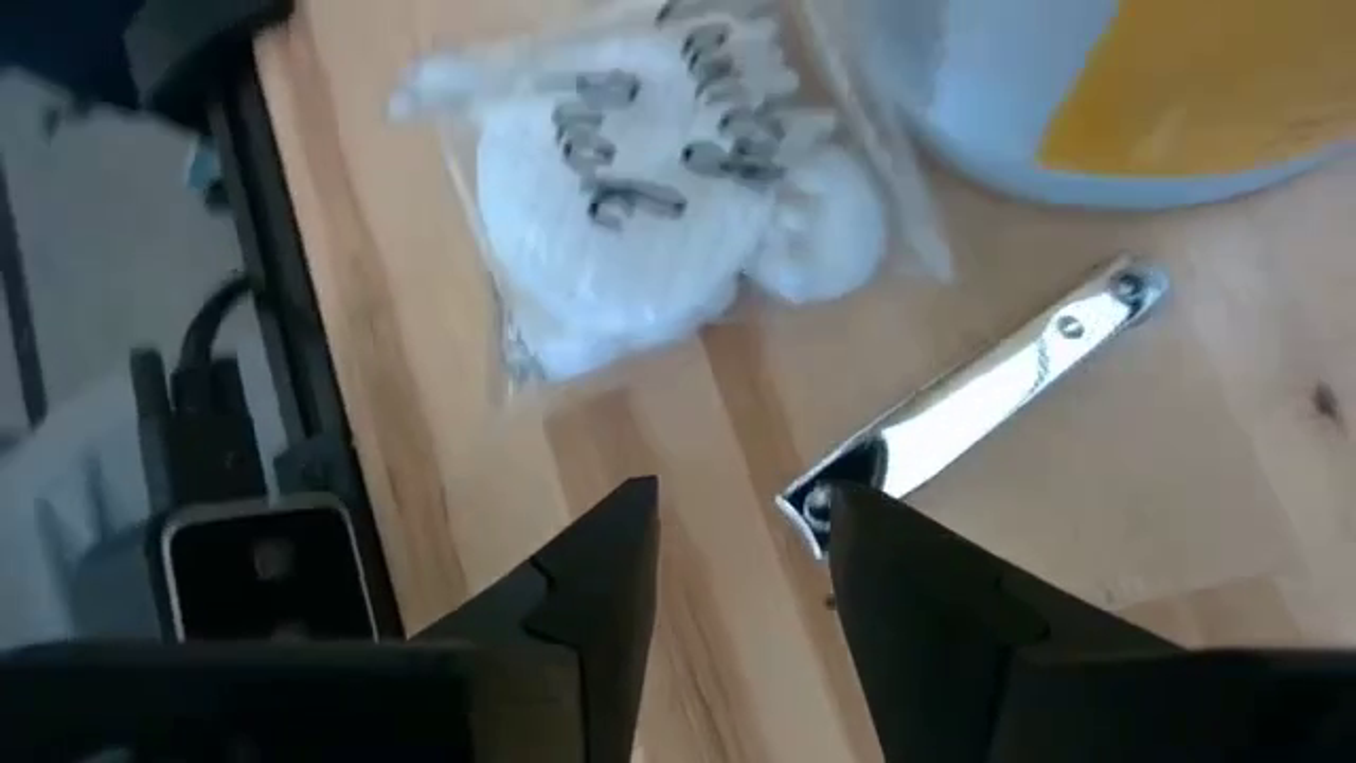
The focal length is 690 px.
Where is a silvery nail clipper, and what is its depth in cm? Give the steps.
Pixel: (979, 399)
Endpoints: (798, 527), (1149, 265)
Span in pixels = sqrt((1149 - 798)**2 + (527 - 265)**2) = 438 px
Actual span ~ 8.2 cm
Depth = focal length * actual span / span in pixels = 690 * 8.2 / 438 = 12.9 cm
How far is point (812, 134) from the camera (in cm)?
13.2
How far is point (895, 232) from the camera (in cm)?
13.4
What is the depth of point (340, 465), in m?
0.180
